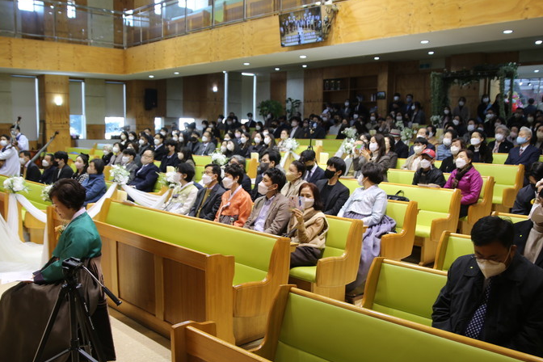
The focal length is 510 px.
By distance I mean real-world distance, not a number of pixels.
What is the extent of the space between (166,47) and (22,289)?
11676 mm

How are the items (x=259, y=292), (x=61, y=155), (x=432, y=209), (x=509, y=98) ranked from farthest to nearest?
(x=509, y=98) > (x=61, y=155) > (x=432, y=209) > (x=259, y=292)

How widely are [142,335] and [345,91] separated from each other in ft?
46.3

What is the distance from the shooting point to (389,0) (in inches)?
343

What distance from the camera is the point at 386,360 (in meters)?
1.97

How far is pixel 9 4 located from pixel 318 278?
42.7ft

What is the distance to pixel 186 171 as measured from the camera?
5880 mm

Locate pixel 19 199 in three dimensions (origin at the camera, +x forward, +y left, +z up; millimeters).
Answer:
(5818, 2910, -222)

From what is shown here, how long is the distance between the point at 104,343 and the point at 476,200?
460cm

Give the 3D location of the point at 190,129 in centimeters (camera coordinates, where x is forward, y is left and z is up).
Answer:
(1463, 234, 147)

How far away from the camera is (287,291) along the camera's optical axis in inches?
92.0

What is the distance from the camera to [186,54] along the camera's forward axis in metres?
13.2

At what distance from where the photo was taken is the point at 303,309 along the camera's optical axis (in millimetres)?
2277

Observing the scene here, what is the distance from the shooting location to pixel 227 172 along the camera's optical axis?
16.5 ft

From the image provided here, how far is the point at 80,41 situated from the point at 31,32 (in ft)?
4.32

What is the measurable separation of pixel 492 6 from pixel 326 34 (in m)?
3.10

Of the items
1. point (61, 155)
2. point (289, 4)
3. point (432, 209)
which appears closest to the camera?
point (432, 209)

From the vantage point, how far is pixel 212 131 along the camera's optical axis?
13.3m

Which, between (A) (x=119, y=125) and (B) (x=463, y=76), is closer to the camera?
(B) (x=463, y=76)

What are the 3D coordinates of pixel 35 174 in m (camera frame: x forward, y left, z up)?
(8.49, 3.96, 0.10)

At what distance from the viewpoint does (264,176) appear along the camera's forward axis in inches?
180

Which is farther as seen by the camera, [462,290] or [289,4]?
[289,4]

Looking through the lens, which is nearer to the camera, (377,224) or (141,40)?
(377,224)
